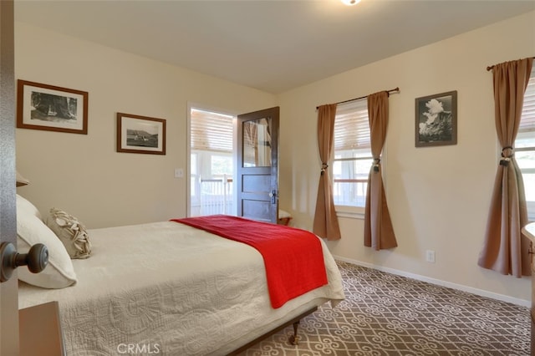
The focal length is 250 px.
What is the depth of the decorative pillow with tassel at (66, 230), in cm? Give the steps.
Endpoints: (53, 208), (88, 257)
True size ≈ 35.0 cm
Apparent size = √((88 - 53)² + (257 - 208)²) = 60 px
Depth = focal length · true size / apparent size = 250 · 35.0 / 60 = 145.8 cm
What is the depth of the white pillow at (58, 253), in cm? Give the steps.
Endpoints: (30, 202), (31, 285)
True size ≈ 33.7 cm
Apparent size = √((31 - 30)² + (285 - 202)²) = 83 px
Depth = focal length · true size / apparent size = 250 · 33.7 / 83 = 101.5 cm
